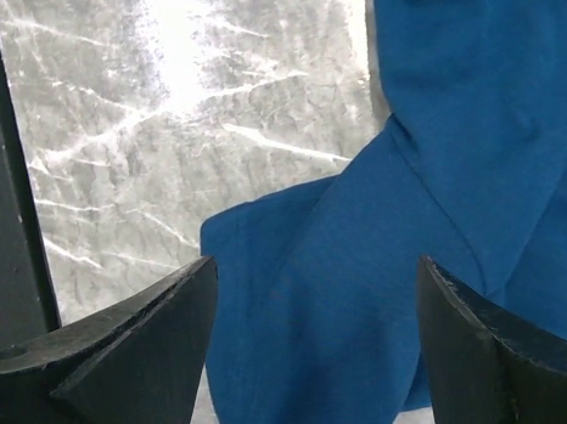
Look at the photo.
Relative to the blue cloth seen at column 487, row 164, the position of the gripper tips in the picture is lower.
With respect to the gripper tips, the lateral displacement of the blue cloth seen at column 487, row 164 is 7.8 centimetres to the right.
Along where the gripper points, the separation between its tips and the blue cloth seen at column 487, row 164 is 7.9 centimetres.
